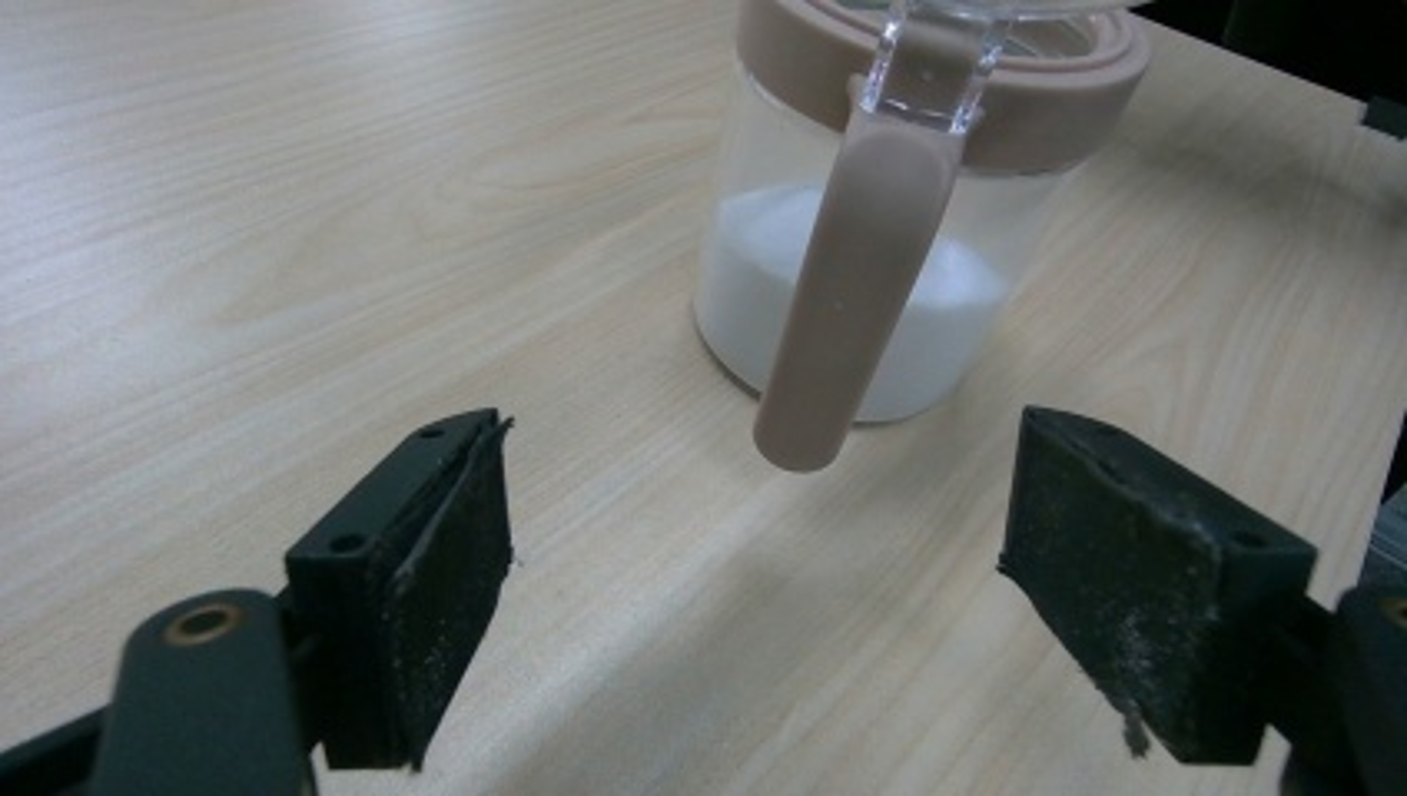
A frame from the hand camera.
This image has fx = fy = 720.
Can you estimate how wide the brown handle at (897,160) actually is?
1.7 cm.
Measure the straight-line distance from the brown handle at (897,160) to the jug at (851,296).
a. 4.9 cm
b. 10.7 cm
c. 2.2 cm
c
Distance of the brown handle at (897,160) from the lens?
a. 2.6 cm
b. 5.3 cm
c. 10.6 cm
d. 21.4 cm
c
